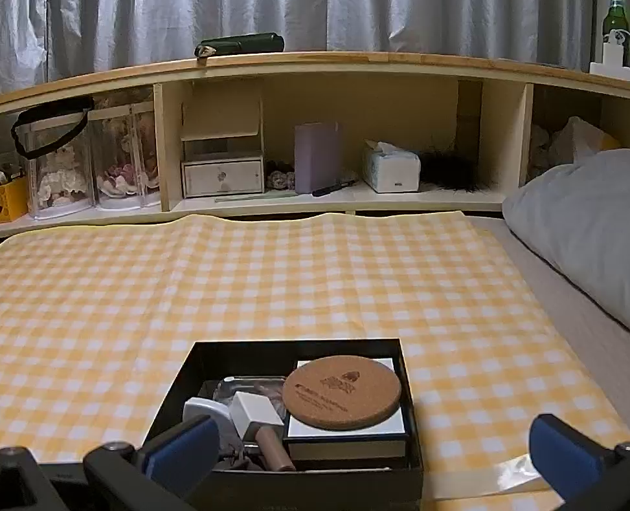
### What is the distance between the camera and the spot at (458, 68)? I need it in cm. Just the number.
81.0

### Compared with the spot at (111, 271), is the spot at (5, 171) farther from the camera? True or false?
true

### Can you tell if the spot at (364, 131) is more than 200 cm away from the camera? True or false?
false

### i need the depth for the spot at (25, 41)
I need it in cm. Just the number.
105.1

### What is the distance between the camera and the spot at (348, 163)? I need it in cm. Just the number.
109.5

### need distance the spot at (5, 171) to the spot at (364, 131)
I need it in cm. Just the number.
85.9

### What's the z-distance of the spot at (325, 502) from the camera? I need it in cm. Just the number.
28.5

